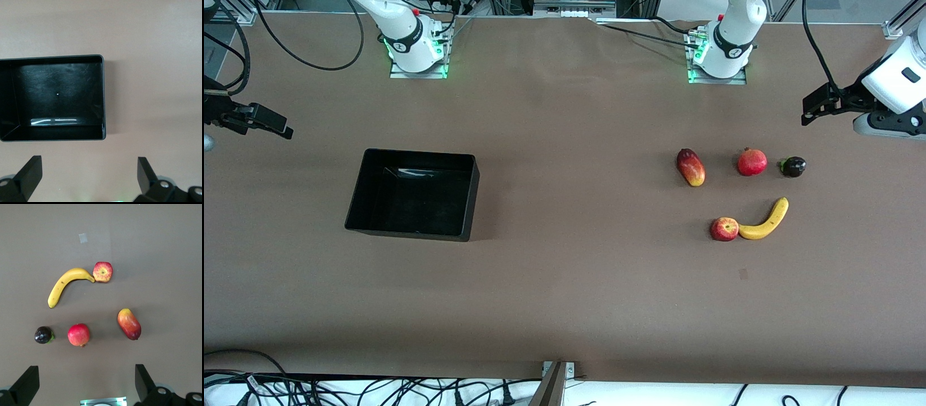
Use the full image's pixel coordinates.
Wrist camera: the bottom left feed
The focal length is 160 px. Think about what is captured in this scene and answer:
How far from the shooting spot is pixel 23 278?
0.579 metres

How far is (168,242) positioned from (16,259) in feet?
1.735

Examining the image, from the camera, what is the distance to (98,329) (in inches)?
24.36

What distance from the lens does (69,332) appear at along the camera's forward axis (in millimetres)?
565

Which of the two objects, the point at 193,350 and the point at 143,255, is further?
the point at 193,350

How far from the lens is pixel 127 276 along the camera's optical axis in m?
0.582

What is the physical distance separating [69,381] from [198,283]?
0.626 metres

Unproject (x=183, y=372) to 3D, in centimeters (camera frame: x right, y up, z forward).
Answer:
(33.5, -27.4, 65.7)

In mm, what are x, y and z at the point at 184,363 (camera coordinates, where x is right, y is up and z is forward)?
(334, -237, 650)

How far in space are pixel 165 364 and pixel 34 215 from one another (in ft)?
2.383

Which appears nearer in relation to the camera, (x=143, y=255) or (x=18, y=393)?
(x=18, y=393)

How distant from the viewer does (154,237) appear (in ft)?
1.829

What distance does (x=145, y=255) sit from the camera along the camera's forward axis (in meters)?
0.568

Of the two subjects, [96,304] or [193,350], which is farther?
[193,350]

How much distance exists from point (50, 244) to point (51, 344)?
36.6cm

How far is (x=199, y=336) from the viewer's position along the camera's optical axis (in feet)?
2.060

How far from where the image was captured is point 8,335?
0.620 metres
